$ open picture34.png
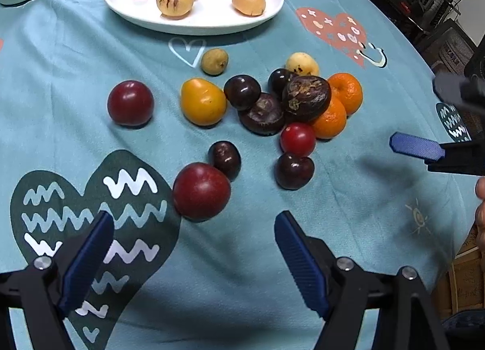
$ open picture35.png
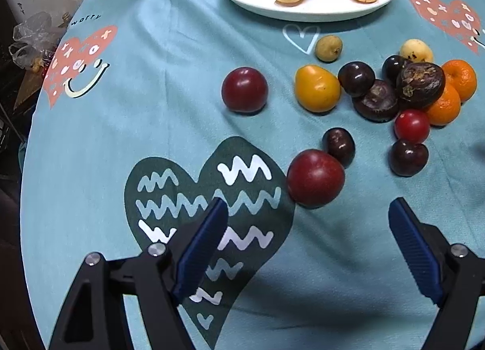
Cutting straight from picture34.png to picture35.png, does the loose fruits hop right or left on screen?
right
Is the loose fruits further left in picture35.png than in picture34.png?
no
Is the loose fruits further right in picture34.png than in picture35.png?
no
